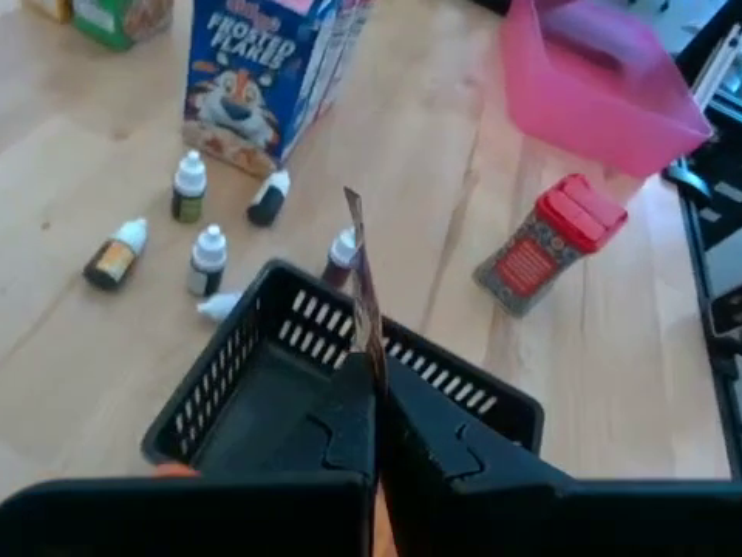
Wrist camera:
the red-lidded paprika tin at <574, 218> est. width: 4 cm
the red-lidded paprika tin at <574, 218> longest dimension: 9 cm
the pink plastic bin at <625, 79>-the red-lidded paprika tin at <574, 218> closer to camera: the red-lidded paprika tin
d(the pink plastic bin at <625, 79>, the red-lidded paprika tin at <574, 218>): 47 cm
